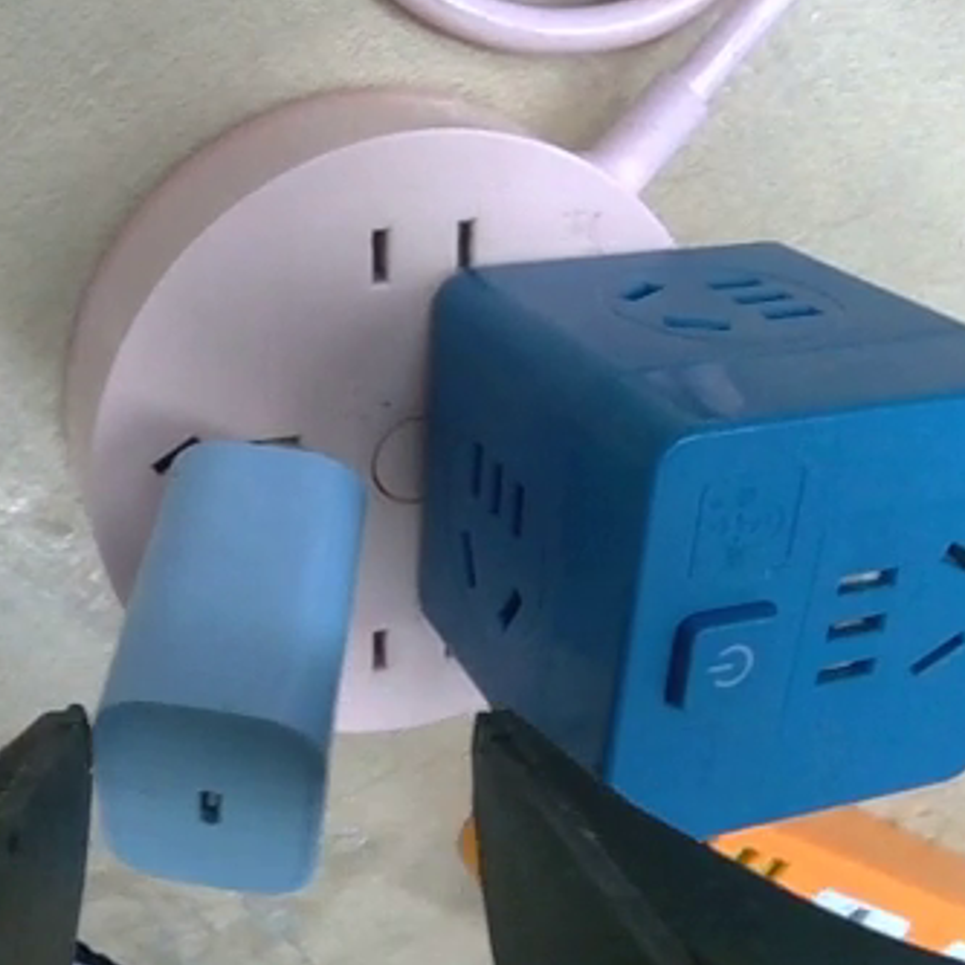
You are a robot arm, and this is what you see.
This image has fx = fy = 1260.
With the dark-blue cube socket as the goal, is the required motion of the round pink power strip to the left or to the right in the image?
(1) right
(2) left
1
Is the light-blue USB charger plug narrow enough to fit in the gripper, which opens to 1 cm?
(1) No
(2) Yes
1
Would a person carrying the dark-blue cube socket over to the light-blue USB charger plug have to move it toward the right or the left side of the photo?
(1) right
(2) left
2
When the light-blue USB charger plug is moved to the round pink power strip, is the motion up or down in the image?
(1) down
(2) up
2
